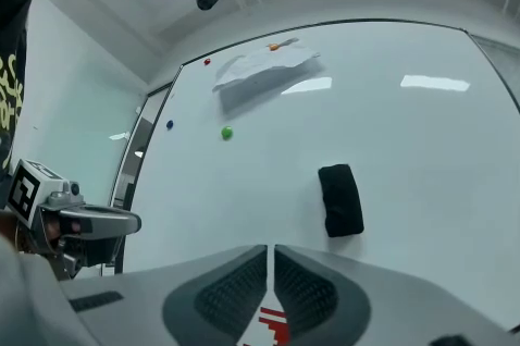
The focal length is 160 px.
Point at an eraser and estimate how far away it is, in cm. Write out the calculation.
Pixel: (341, 199)
Edges: (323, 202), (360, 197)
Apparent span = sqrt((360 - 323)^2 + (202 - 197)^2) = 37 px
Actual span ≈ 5.8 cm
Depth = focal length * actual span / apparent span = 160 * 5.8 / 37 = 25.1 cm
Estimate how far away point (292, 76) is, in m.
0.402
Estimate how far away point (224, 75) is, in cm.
47.7
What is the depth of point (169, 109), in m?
0.544
